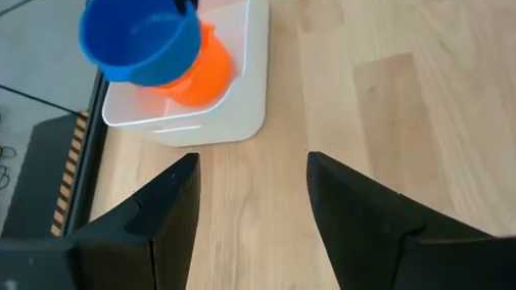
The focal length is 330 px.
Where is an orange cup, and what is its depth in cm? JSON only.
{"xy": [203, 76], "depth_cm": 30.9}
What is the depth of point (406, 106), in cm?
25.8
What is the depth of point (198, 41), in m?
0.22
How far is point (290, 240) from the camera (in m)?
0.26
